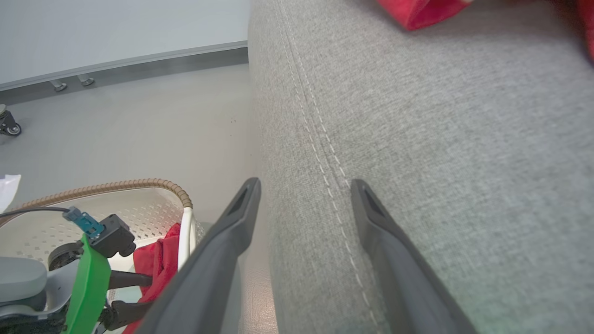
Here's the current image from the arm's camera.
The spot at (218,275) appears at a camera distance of 0.067 metres.
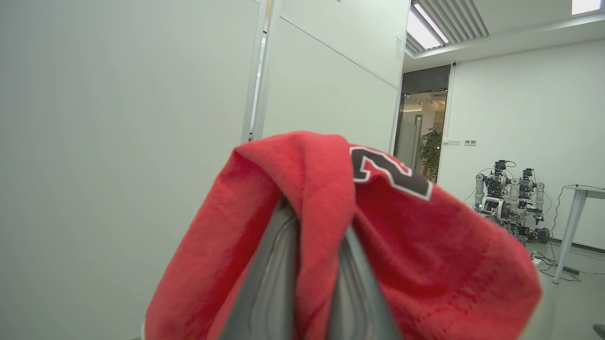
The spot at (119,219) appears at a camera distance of 0.622 metres.
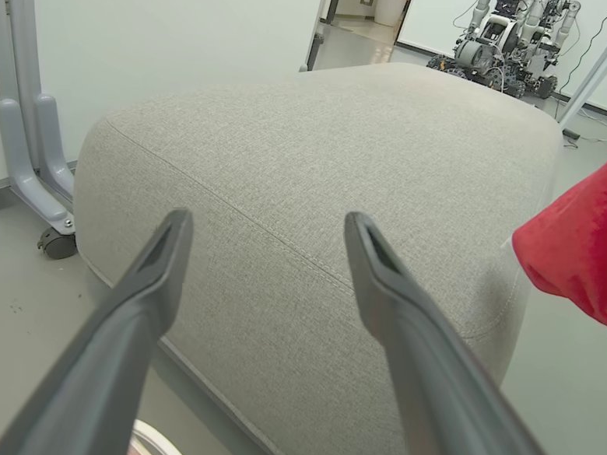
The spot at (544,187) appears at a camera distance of 0.613 metres.
